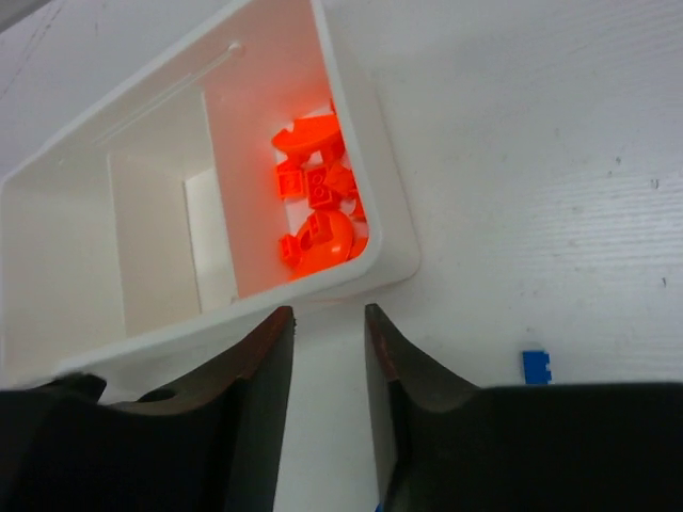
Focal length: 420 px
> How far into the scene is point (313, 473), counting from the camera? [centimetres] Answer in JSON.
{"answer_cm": 25.1}
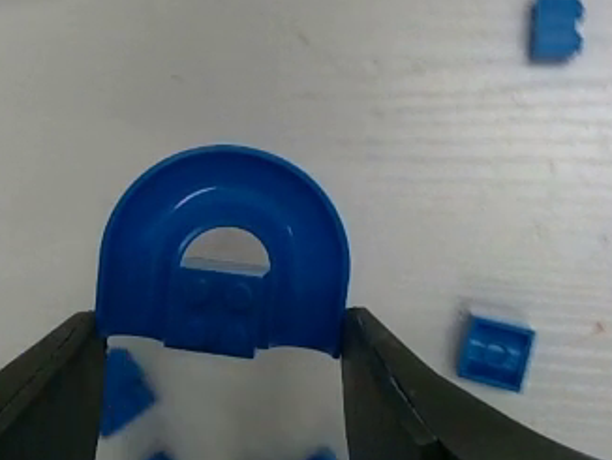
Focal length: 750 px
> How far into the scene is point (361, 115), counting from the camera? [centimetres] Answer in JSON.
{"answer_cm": 19.7}
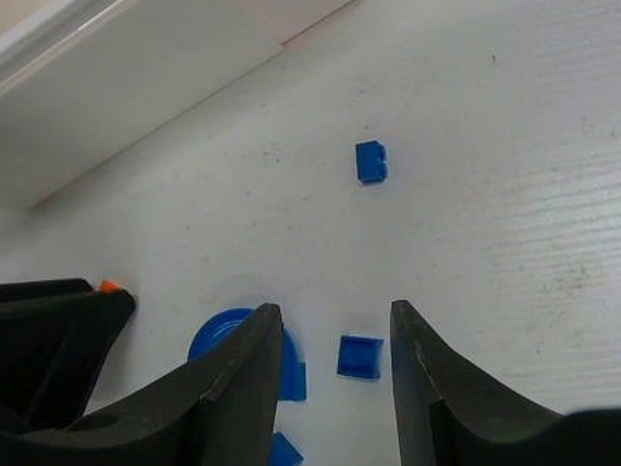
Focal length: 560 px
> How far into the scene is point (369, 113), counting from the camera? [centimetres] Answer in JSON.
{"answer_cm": 24.6}
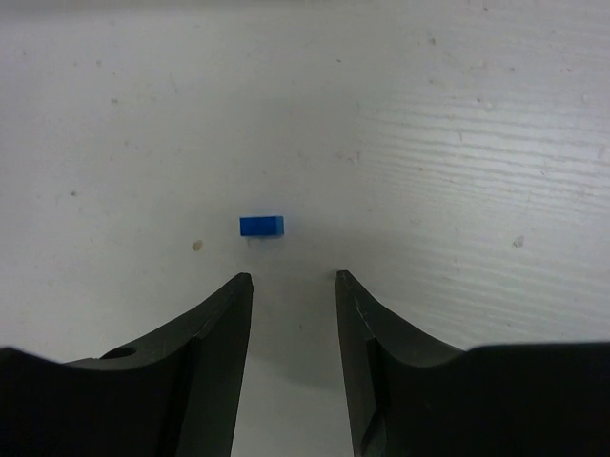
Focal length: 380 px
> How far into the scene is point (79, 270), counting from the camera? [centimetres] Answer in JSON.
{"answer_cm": 18.2}
